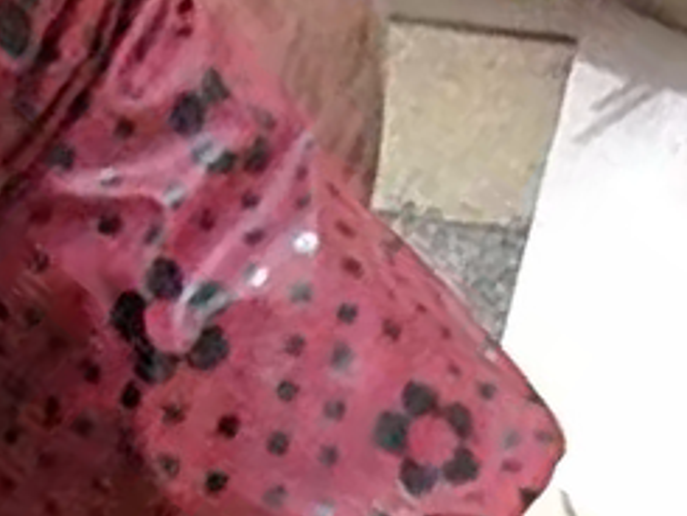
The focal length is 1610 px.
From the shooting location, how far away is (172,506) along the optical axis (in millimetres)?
324

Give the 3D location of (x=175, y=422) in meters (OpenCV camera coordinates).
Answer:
(-0.032, 0.032, 0.319)

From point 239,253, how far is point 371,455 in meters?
0.05

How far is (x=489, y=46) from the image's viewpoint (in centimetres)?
233.3

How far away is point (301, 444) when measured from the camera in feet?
1.05

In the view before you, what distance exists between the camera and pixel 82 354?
1.054 feet

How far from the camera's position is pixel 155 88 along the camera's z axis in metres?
0.34

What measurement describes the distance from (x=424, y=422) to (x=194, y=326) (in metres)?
0.05

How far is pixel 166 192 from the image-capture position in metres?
0.33

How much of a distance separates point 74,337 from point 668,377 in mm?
421

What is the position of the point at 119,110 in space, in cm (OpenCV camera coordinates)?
(-4.3, -2.8, 32.8)

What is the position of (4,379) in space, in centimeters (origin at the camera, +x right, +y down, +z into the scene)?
(-6.6, 2.4, 33.2)

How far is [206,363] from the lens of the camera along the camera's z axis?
321 millimetres

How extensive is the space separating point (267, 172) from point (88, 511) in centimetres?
7.8

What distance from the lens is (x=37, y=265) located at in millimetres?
322

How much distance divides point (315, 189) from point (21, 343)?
6.6 centimetres

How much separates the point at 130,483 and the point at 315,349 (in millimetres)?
45

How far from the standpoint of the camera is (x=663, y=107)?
765 mm
